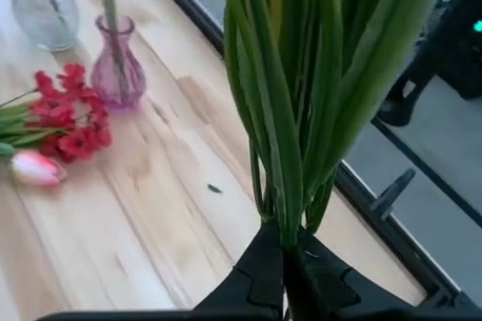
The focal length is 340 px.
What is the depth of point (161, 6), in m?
0.585
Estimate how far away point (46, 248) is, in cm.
31.5
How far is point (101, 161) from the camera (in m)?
0.383
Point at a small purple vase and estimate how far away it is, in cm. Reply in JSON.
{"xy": [120, 89], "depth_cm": 39.5}
